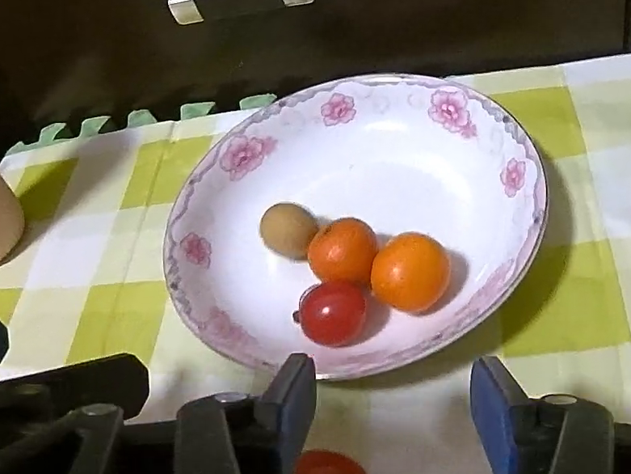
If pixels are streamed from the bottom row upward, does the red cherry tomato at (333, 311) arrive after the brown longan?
No.

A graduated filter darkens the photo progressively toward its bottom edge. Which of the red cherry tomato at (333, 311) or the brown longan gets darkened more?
The red cherry tomato.

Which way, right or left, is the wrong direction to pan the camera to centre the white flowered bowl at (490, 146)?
Left.

